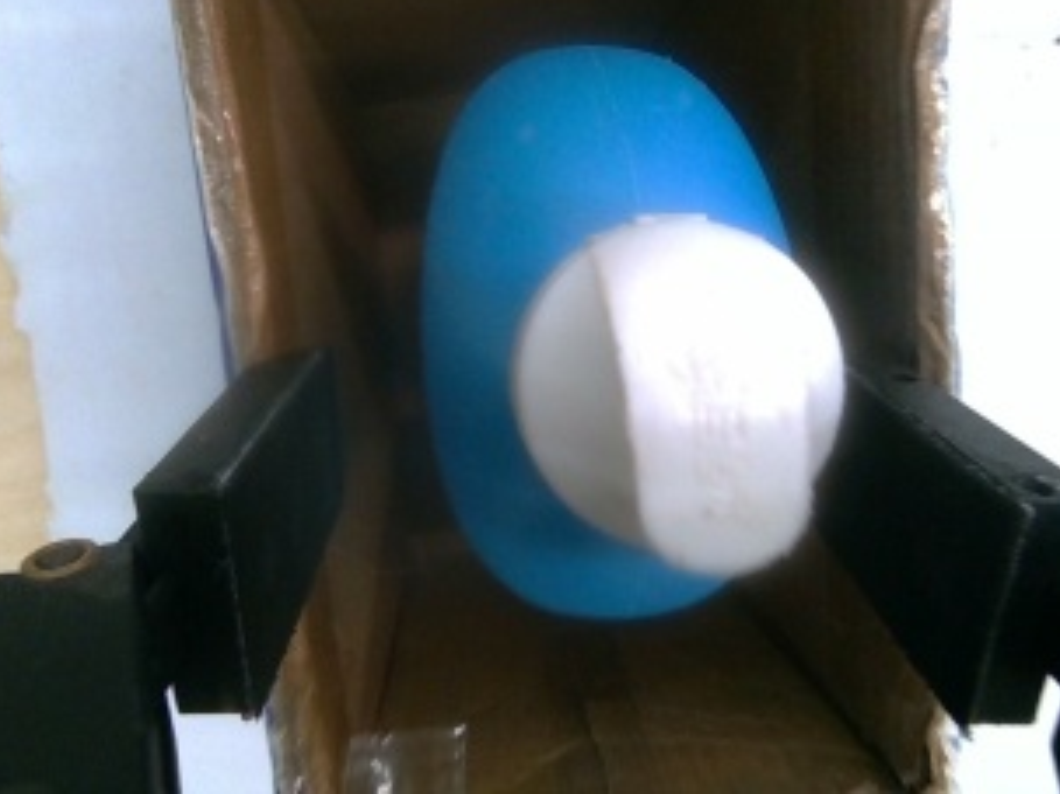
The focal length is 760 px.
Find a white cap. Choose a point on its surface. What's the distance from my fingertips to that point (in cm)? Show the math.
Where the fingertips would meet: pixel (562, 425), depth ≈ 11.4 cm
White cap: pixel (676, 403), depth ≈ 6.7 cm
Forward = object depth − fingertip depth = 6.7 − 11.4 = -4.7 cm
Right of the fingertips ≈ 0.6 cm
Down from the fingertips ≈ -0.5 cm
Total distance = √(forward² + right² + down²) = √((-4.7)² + 0.6² + (-0.5)²) = 4.8 cm
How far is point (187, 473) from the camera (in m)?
0.07
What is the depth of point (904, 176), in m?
0.10
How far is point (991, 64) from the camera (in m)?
0.26
